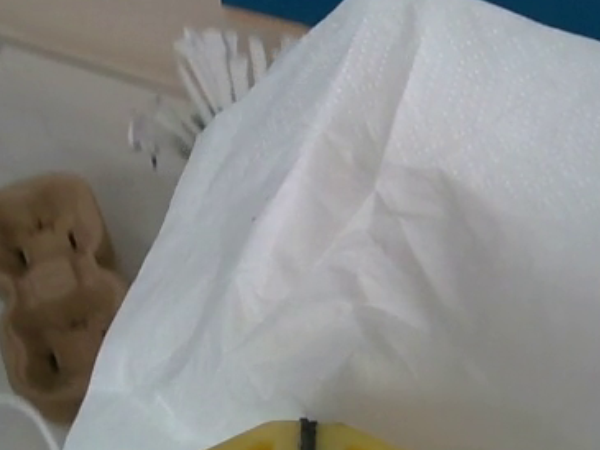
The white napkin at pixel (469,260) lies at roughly 0.13 meters from the camera.
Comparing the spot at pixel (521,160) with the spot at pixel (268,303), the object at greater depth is the spot at pixel (521,160).
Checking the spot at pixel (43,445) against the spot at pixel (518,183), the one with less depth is the spot at pixel (518,183).
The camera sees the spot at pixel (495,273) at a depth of 0.13 meters.
